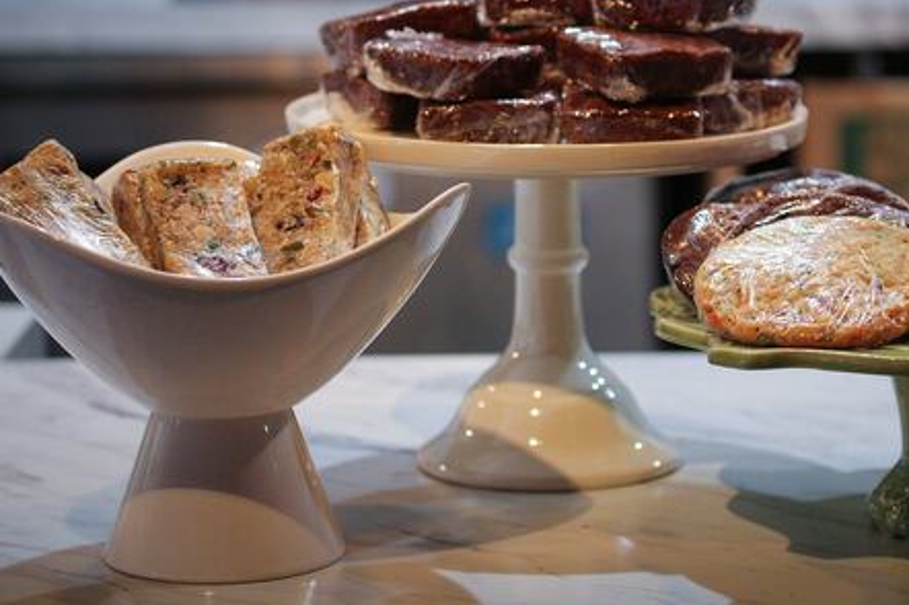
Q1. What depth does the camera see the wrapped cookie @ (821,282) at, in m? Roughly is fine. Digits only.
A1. 1.45

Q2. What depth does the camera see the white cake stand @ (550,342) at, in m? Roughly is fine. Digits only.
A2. 1.67

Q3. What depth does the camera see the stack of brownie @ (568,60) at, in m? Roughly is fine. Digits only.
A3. 1.61

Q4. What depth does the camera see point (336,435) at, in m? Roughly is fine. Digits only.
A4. 1.68

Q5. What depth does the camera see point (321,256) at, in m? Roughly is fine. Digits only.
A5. 1.45

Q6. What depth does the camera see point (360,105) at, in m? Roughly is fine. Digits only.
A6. 1.62

